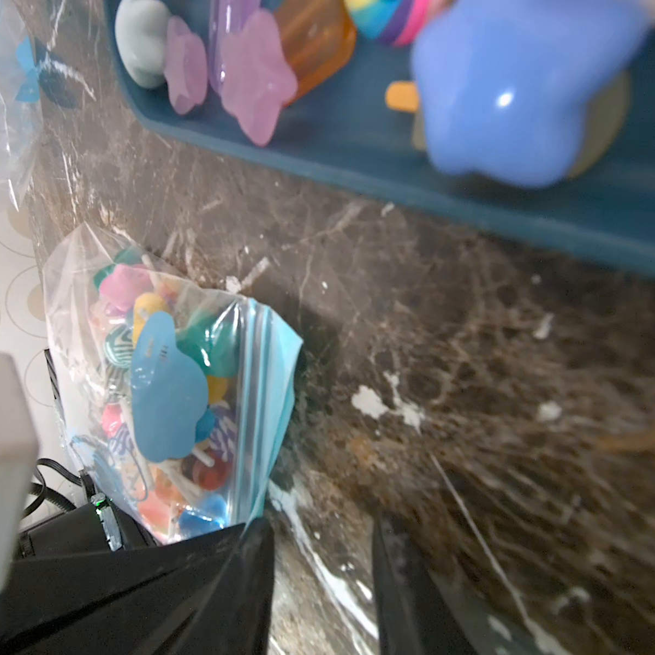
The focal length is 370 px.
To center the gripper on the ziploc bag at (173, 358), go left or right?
left
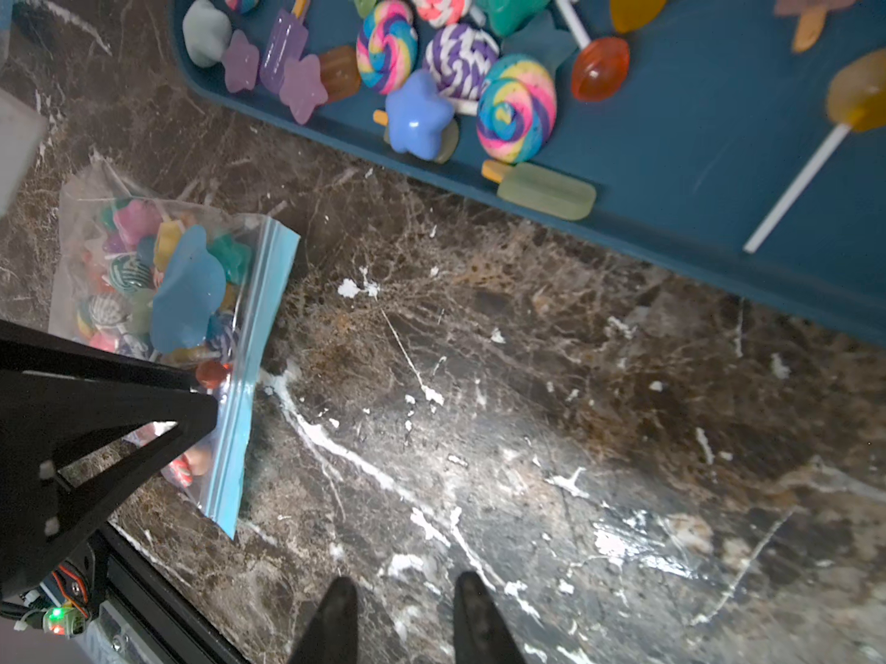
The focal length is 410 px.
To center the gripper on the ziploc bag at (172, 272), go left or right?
left
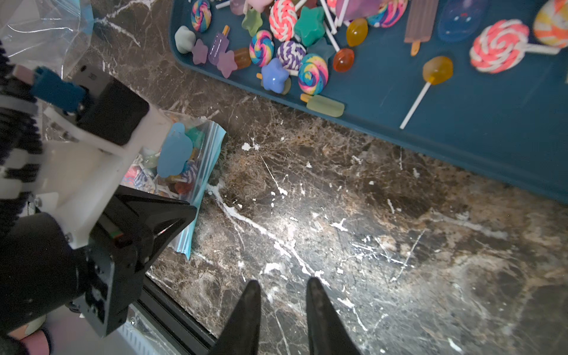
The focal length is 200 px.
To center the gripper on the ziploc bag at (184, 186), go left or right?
left
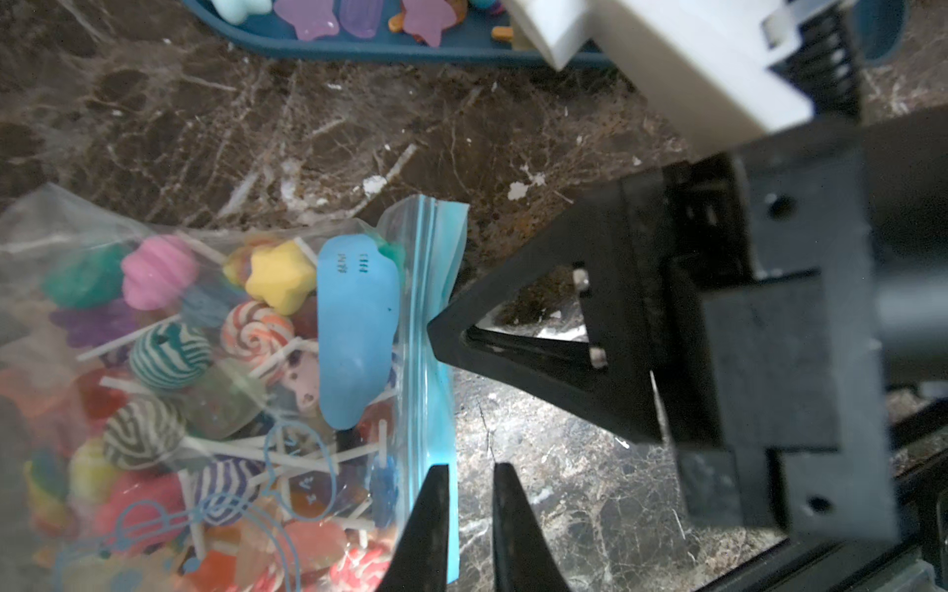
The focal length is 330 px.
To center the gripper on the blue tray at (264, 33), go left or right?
left
